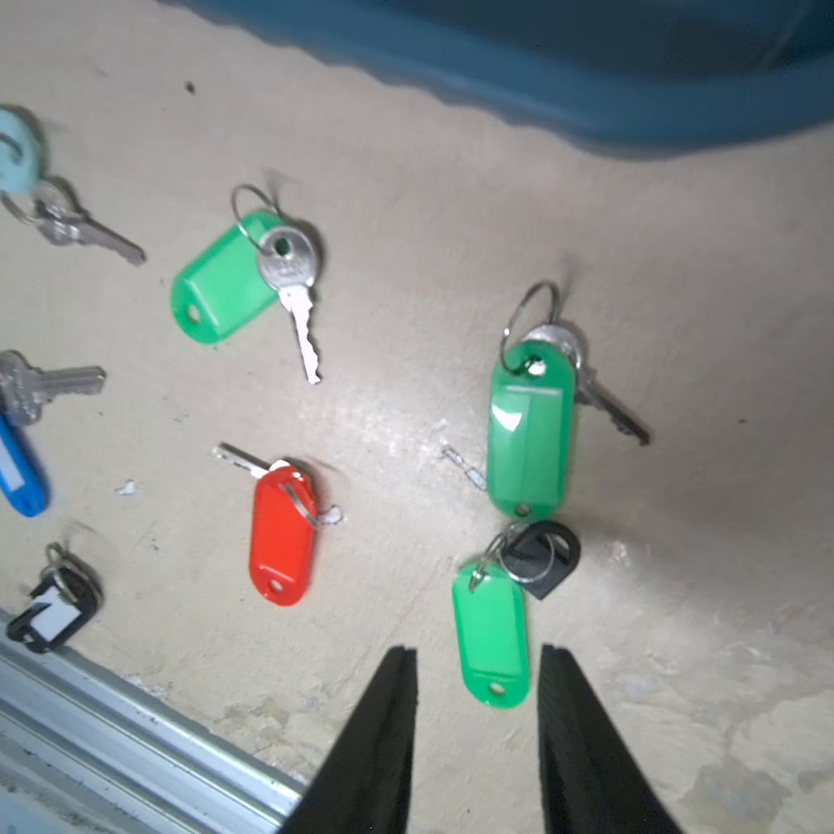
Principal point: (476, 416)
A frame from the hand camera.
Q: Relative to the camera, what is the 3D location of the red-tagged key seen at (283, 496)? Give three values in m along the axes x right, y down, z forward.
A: (-0.061, 0.024, 0.148)
